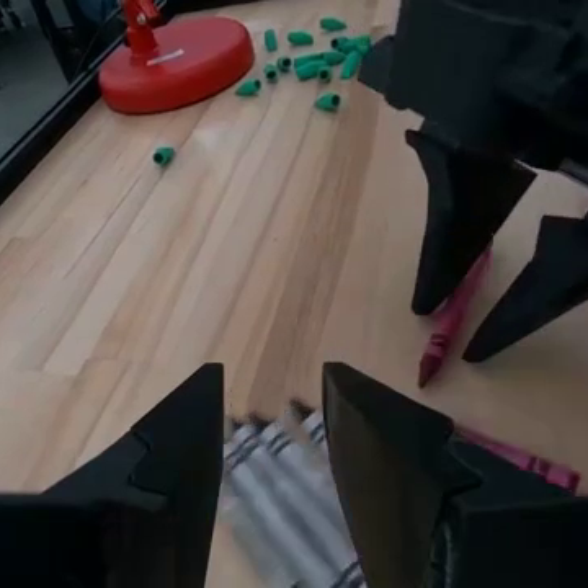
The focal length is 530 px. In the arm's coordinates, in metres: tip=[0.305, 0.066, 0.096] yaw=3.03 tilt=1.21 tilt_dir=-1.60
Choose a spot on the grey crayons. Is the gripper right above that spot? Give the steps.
Grey crayons: at (271, 489)
Where the gripper would land: (336, 580)
Error right in the image: about -0.020 m
Error up in the image: about 0.033 m
Image right, in the arm's axes = (cos(yaw), sin(yaw)) = (cos(3.03), sin(3.03)) = (-0.994, 0.111)
Image up, in the arm's axes = (-sin(yaw), cos(yaw)) = (-0.111, -0.994)
Move = error right * image right + error up * image up = -0.020 * (-0.994, 0.111) + 0.033 * (-0.111, -0.994) = (0.016, -0.035) m
Target = tip + move = (0.305, 0.066) + (0.016, -0.035) = (0.321, 0.031) m
Length of the move = sqrt(0.016^2 + (-0.035)^2) = 0.038 m
Lined up (within 0.02 m)? 0.038 >= 0.02, so no
